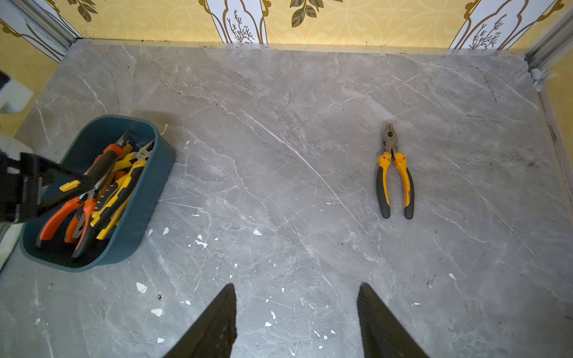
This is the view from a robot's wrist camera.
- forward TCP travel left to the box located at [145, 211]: 229 millimeters
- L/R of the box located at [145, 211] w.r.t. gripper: left
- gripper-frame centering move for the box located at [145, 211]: left by 261 millimeters; down by 116 millimeters
